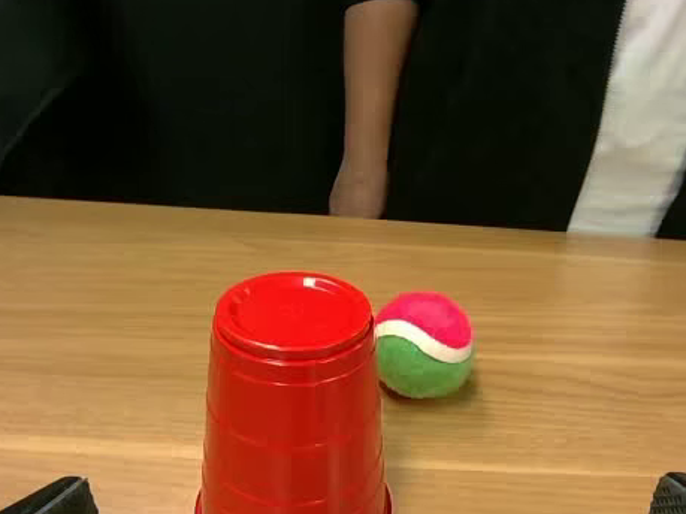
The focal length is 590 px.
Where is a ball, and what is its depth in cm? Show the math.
Pixel: (425, 333)
Endpoints: (424, 293), (424, 398)
Apparent size = 398 − 293 = 105 px
Actual size ≈ 6.1 cm
Depth = focal length × actual size / apparent size = 590 × 6.1 / 105 = 34.3 cm
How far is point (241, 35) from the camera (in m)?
0.583
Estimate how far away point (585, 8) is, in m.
0.546
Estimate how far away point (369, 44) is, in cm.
59.2
